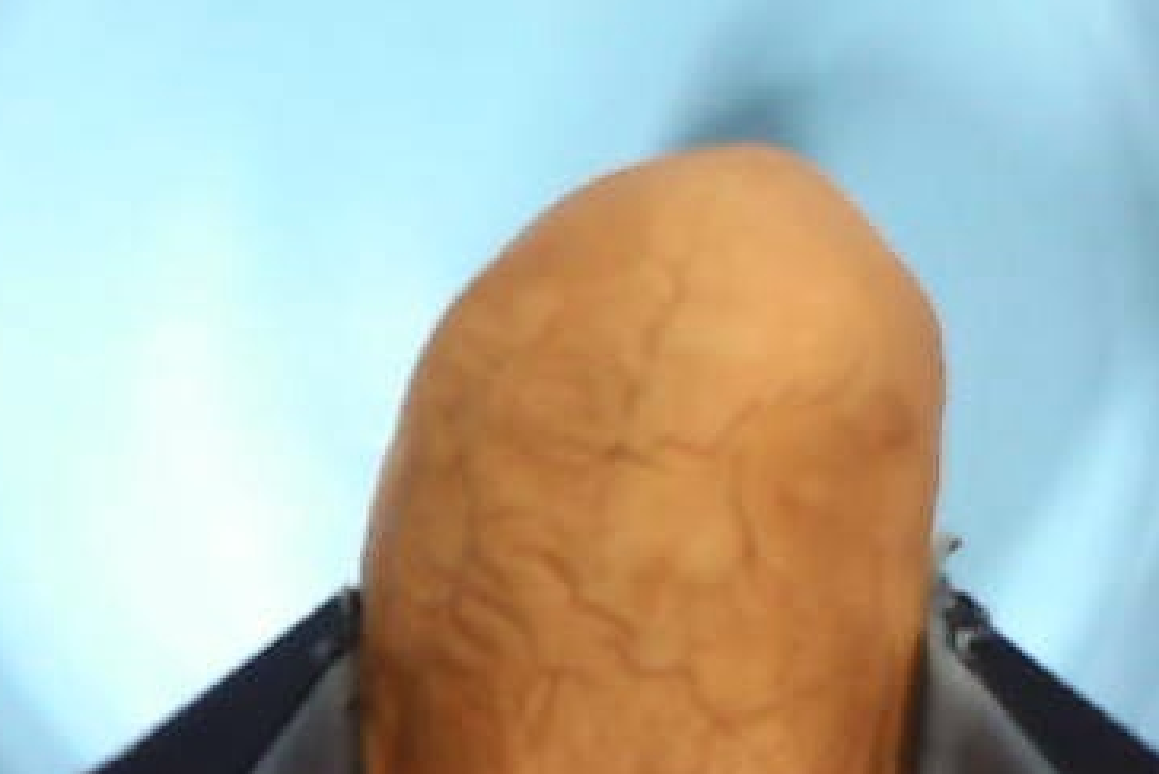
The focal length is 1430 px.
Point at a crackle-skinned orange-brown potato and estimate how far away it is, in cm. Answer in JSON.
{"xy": [654, 527], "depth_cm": 10.4}
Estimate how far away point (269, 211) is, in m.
0.18
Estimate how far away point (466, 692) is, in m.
0.11
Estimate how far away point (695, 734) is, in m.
0.10
